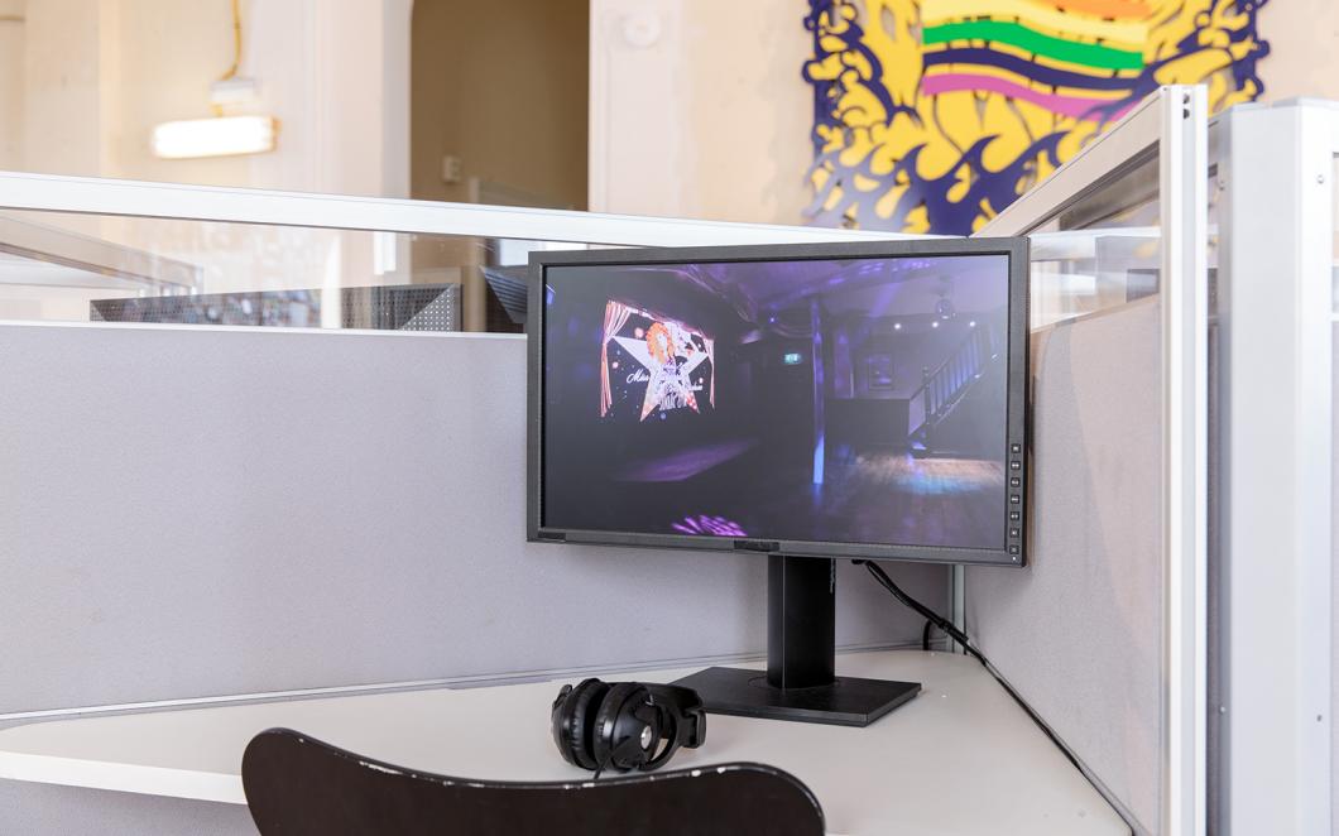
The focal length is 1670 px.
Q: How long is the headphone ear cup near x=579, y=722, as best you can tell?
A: close to 8 centimeters
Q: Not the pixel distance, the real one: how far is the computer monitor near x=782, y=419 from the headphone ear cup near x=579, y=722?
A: Roughly 45 centimeters.
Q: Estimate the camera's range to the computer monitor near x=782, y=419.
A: 187 centimeters or so.
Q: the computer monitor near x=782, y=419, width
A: Around 55 centimeters across.
